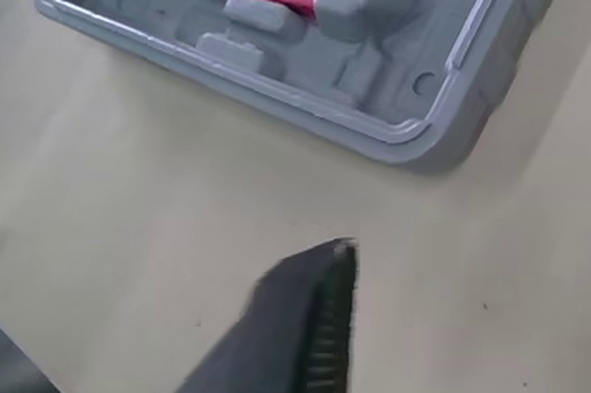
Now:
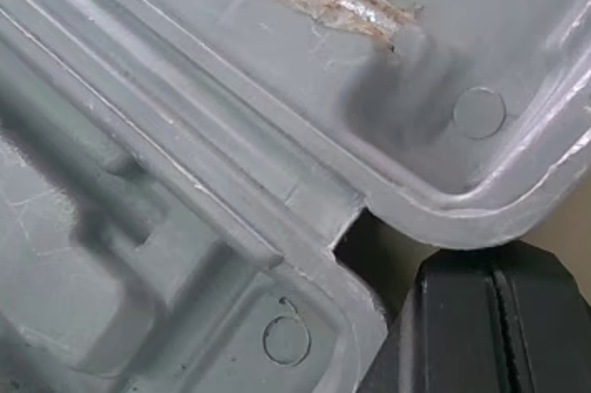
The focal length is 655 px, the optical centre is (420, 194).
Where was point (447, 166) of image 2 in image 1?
out of view
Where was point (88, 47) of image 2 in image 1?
out of view
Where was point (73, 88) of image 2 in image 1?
out of view
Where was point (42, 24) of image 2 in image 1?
out of view
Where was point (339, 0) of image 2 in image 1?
out of view
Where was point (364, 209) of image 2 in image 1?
out of view
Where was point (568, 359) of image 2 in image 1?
out of view
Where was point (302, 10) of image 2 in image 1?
out of view
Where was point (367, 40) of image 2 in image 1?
out of view
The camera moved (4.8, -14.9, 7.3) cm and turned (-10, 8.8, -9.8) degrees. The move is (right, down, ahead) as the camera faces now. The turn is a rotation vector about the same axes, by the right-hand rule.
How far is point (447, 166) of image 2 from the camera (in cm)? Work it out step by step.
Match in image 1: out of view, so can't triangulate
Depth by eye ~ 9.3 cm
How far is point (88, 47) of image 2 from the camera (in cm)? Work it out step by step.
Match in image 1: out of view, so can't triangulate
Depth by eye ~ 10.4 cm
